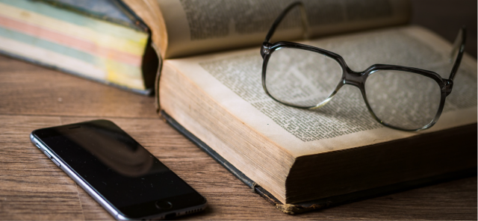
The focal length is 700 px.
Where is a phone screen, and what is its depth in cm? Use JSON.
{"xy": [118, 168], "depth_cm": 45.5}
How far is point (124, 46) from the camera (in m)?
0.562
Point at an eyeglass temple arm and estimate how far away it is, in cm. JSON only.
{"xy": [458, 51], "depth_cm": 59.2}
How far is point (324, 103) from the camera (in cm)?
51.3
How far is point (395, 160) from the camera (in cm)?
48.0
